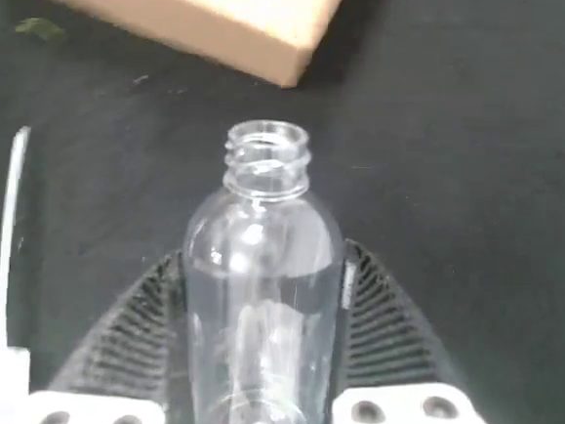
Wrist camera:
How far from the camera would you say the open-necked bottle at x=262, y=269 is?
11.2 cm

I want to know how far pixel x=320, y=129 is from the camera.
22.0 cm

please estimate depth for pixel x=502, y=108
23.2 cm

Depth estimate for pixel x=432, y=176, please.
22.5 cm

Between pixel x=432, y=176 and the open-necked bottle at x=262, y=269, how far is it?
14.2 cm

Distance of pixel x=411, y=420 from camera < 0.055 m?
no

